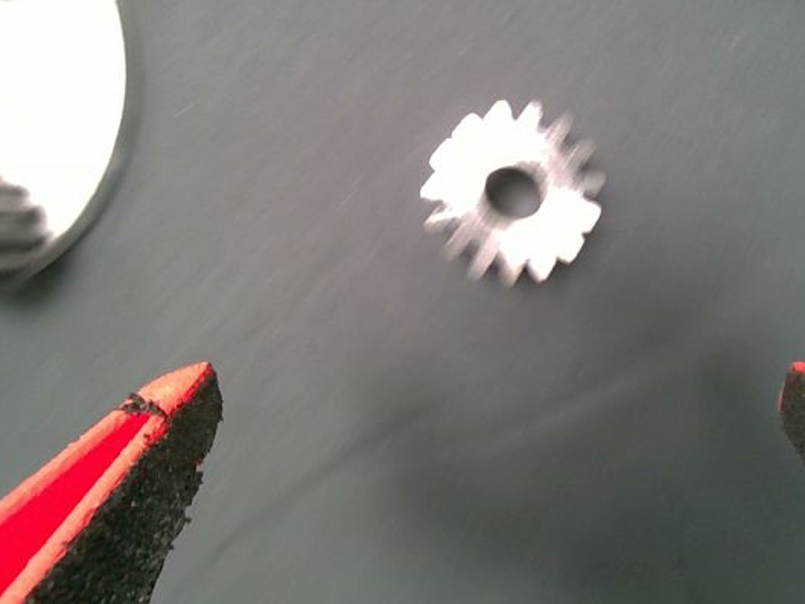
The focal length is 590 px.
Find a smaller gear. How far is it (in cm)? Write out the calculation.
Pixel: (495, 145)
Edges: (452, 135), (577, 251)
Size in pixels = √((577 − 452)² + (251 − 135)²) = 171 px
True size ≈ 4.4 cm
Distance from the camera = focal length × true size / size in pixels = 590 × 4.4 / 171 = 15.2 cm
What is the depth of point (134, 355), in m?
0.178
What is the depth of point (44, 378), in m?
0.180
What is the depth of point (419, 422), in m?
0.172
